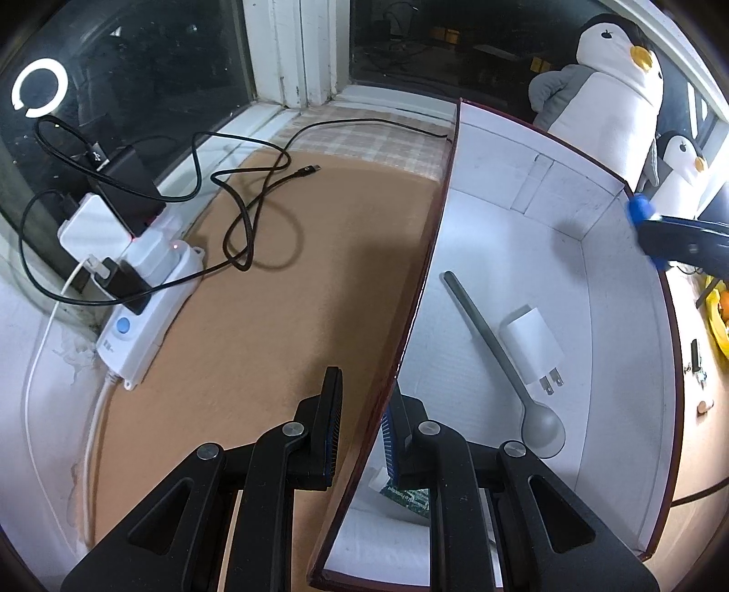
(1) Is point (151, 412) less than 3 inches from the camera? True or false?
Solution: false
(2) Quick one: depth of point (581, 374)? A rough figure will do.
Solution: approximately 7 inches
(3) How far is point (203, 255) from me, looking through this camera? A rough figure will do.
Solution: approximately 9 inches
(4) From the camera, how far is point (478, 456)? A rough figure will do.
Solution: approximately 3 inches
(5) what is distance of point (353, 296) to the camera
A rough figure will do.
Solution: approximately 8 inches
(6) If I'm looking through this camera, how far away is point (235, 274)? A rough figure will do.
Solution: approximately 9 inches
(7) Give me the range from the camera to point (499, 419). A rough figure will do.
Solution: approximately 7 inches
